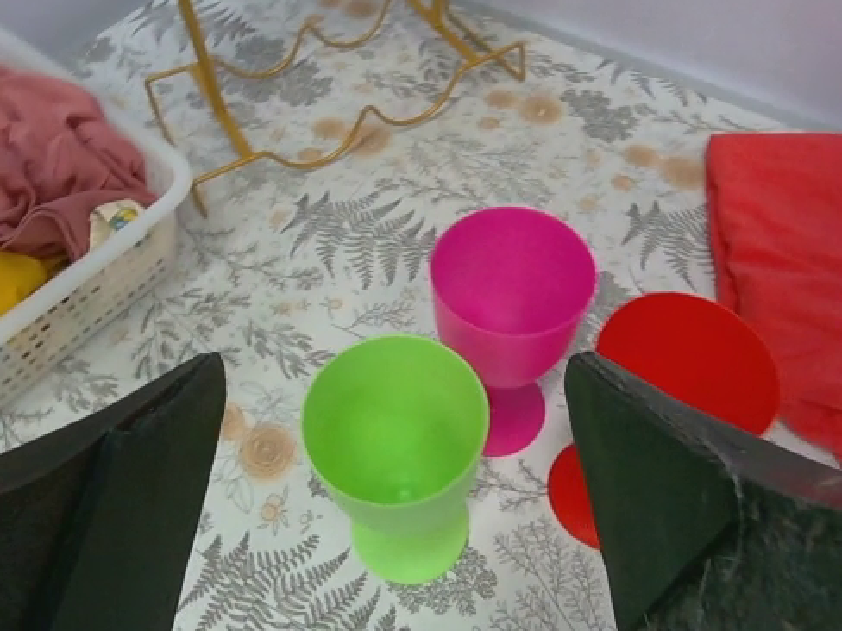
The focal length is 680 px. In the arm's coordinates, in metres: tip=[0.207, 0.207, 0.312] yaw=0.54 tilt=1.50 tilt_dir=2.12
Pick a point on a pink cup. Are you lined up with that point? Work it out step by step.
Pink cup: pixel (515, 274)
Spot straight below the gripper: (432, 620)
Gap right in the picture ≈ 0.055 m
Gap up in the picture ≈ 0.168 m
Picture right, in the arm's axes = (cos(yaw), sin(yaw)) = (cos(0.54), sin(0.54)) = (0.858, 0.514)
Picture up, in the arm's axes = (-sin(yaw), cos(yaw)) = (-0.514, 0.858)
Move = gap right × picture right + gap up × picture up = 0.055 × (0.858, 0.514) + 0.168 × (-0.514, 0.858) = (-0.039, 0.172) m
New position = tip + move = (0.207, 0.207) + (-0.039, 0.172) = (0.168, 0.379) m
Length of the move = √((-0.039)² + 0.172²) = 0.176 m
Lined up (within 0.02 m)? 0.176 ≥ 0.02, so no
